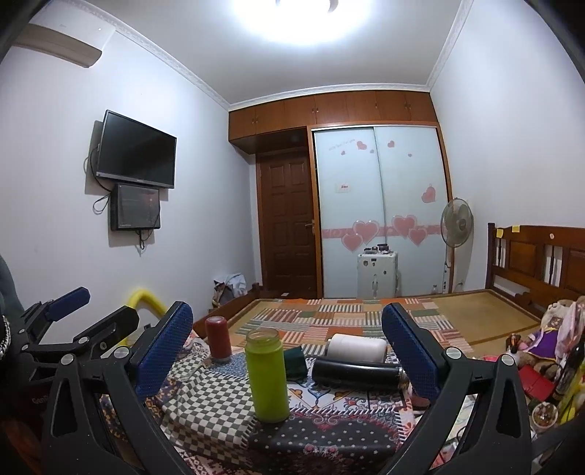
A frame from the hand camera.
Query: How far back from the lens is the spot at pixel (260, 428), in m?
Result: 0.288 m.
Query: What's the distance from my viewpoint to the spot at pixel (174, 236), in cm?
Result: 165.9 cm.
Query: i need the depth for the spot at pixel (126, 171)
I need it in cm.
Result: 109.3 cm.
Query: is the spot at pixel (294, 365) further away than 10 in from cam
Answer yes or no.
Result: Yes.
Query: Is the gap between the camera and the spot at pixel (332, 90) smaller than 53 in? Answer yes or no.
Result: No.
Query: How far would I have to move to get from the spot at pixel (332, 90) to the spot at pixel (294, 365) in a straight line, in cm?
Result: 268.5 cm.
